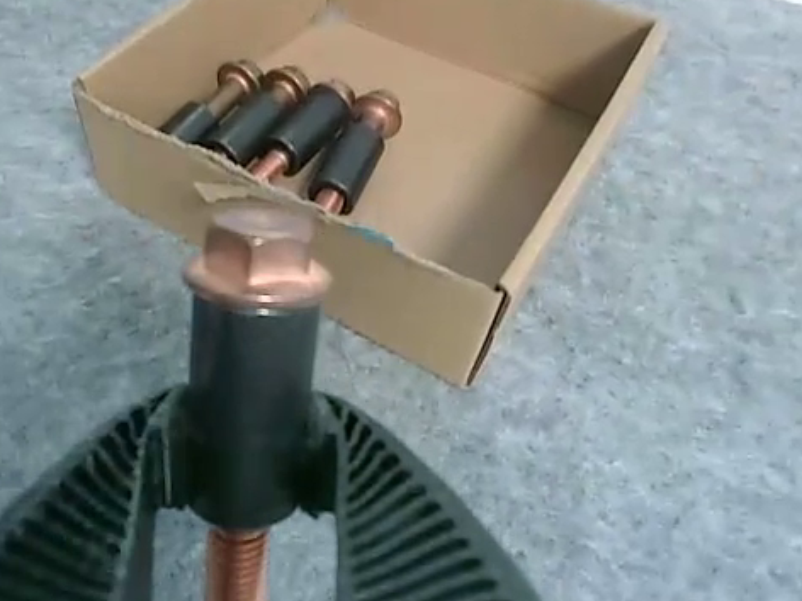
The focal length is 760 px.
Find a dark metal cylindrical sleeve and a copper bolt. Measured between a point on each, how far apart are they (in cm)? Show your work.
Dark metal cylindrical sleeve: pixel (350, 158), depth ≈ 27.9 cm
Copper bolt: pixel (238, 77), depth ≈ 30.7 cm
Difference in the image plane ≈ 5.6 cm
Depth difference = 30.7 - 27.9 = 2.8 cm
Total distance = sqrt(difference in the image plane^2 + depth difference^2) = sqrt(5.6^2 + 2.8^2) = 6.3 cm
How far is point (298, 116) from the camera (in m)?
0.291
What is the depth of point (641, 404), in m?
0.237
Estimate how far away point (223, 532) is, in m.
0.117
